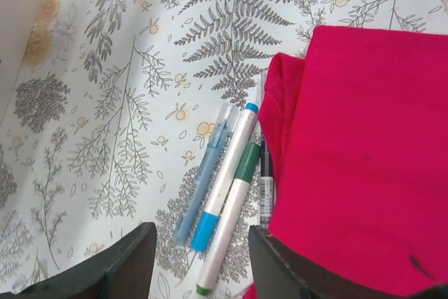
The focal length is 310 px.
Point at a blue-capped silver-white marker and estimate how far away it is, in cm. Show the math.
Pixel: (247, 118)
Edge pixels: (196, 250), (253, 104)
Size in the image = √((253 − 196)² + (250 − 104)²) = 157 px
Physical size ≈ 12.2 cm
Distance from the camera = focal length × physical size ÷ size in the image = 310 × 12.2 ÷ 157 = 24.1 cm
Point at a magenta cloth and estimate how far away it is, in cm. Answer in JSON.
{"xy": [369, 150], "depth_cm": 21.4}
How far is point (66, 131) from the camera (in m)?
0.29
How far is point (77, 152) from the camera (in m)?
0.29
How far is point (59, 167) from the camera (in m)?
0.29
